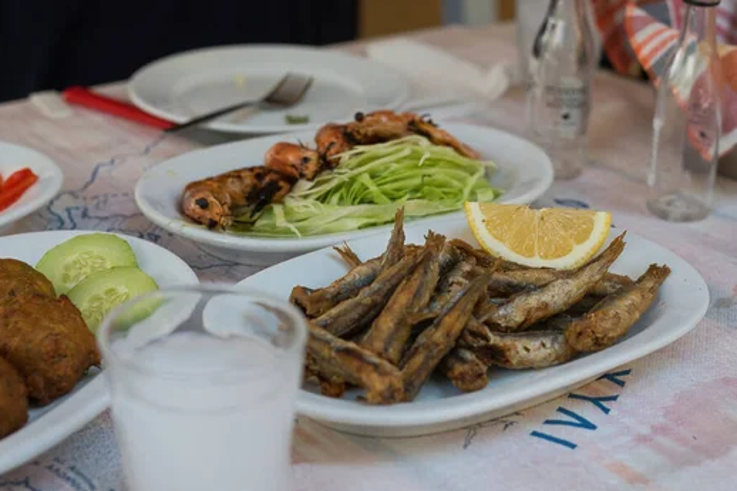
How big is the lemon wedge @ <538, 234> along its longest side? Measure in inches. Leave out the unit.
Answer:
2.7
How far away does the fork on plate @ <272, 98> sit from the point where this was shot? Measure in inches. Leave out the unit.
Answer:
44.8
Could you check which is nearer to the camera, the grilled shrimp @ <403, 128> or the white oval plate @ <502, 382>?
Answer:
white oval plate
